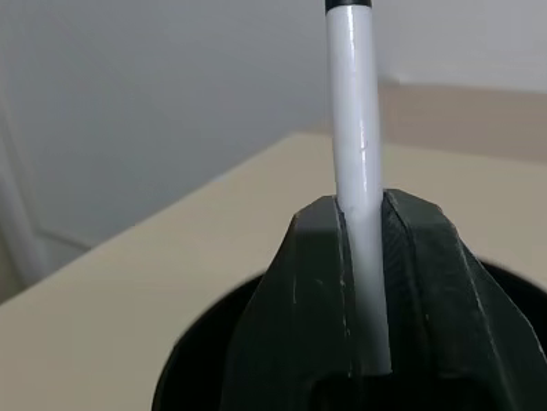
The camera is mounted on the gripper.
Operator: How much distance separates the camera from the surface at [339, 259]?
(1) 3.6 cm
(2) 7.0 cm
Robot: 2
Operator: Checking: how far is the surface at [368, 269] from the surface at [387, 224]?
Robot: 1.1 cm.
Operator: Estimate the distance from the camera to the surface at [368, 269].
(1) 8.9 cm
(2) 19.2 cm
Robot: 1
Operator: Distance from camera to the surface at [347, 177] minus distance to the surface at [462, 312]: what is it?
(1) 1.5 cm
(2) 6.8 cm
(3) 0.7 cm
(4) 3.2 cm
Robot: 4
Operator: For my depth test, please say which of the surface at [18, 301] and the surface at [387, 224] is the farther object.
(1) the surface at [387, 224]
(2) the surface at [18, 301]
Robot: 2
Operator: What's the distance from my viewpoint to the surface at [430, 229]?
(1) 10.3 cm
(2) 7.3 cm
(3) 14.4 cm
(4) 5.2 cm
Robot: 2
